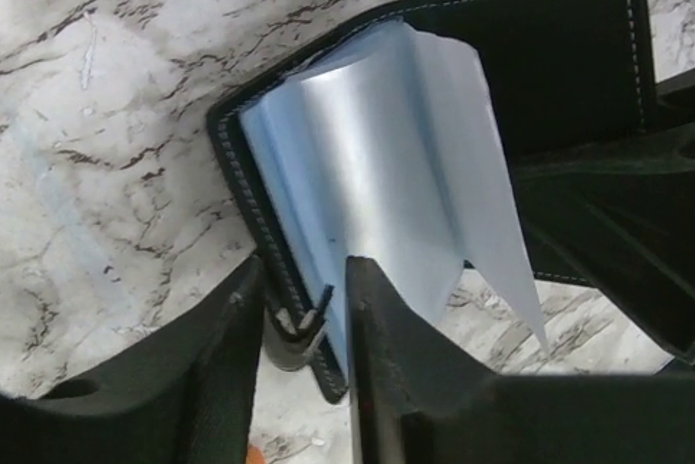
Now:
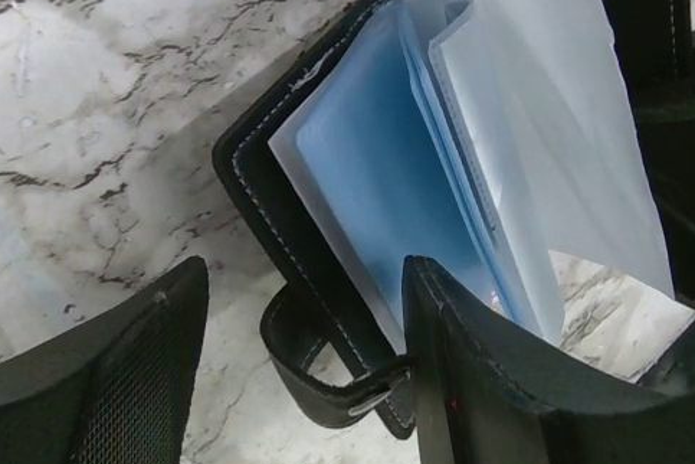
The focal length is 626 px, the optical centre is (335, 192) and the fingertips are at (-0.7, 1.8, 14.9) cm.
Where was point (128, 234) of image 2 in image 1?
[162, 211]
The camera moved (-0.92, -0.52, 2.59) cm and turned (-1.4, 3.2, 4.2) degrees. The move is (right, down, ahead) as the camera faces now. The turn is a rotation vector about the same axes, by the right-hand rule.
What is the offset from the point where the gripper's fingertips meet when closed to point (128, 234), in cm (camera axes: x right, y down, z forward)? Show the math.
Same point in image 1: (162, 211)
Lens distortion: small
With the camera's turn undone = (162, 211) rotated by (1.4, -3.2, -4.2) degrees = (125, 210)
Parallax in y = 210 - 234 = -24 px
Pixels from centre = 210 - 192 = 18 px
Depth = (focal length * move down - pixels from centre * move ahead) / parallax = (626 * (-0.52) - 18 * 2.59) / (-24) = (-325.52 - 46.62) / (-24) = -372.14 / (-24) = 15.5 cm
Right of the camera = (x - centre x) * depth / focal length = (128 - 335) * 15.5 / 626 = -5.1 cm
Down from the camera = (y - centre y) * depth / focal length = (234 - 192) * 15.5 / 626 = 1.0 cm
From the fingertips = (right, down, depth) - fingertips = (-5.1, 1.0, 15.5) - (-0.7, 1.8, 14.9) = (-4.4, -0.8, 0.6) cm
If I closed now, would that point be between the fingertips? maybe
